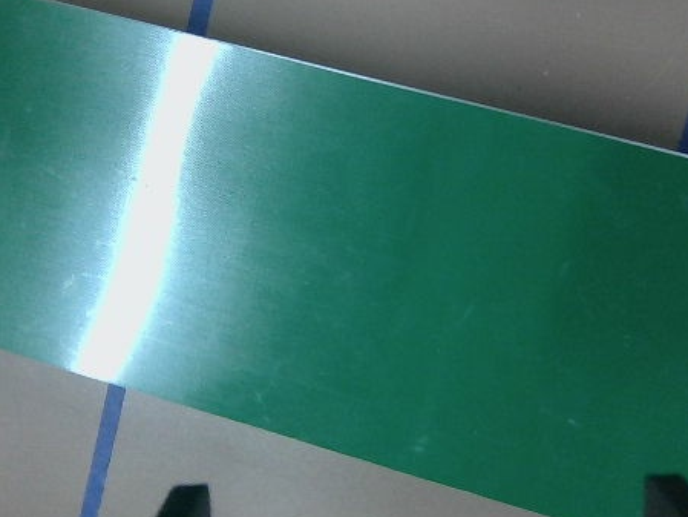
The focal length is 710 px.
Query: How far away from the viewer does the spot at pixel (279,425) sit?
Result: The camera is 11.7 in from the spot at pixel (279,425).
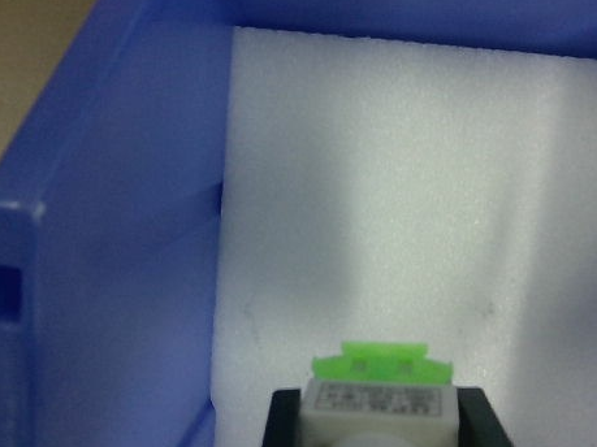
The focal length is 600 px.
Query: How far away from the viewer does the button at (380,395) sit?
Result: The camera is 5.9 in from the button at (380,395).
